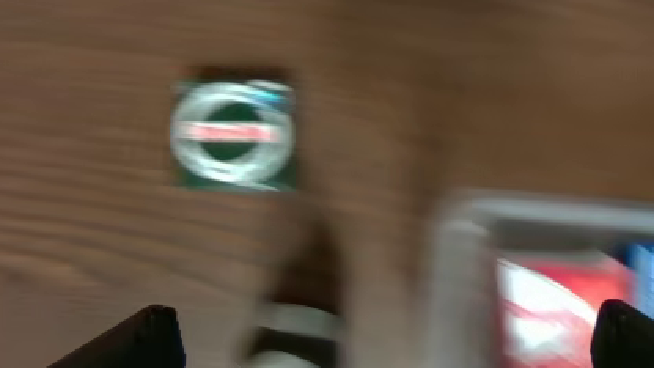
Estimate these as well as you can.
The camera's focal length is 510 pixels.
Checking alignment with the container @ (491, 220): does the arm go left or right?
Right
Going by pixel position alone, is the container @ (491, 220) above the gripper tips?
Yes
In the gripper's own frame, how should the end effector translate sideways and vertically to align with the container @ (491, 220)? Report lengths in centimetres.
Right by 7.2 cm, down by 10.8 cm
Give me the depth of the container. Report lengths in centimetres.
Around 31.8 cm
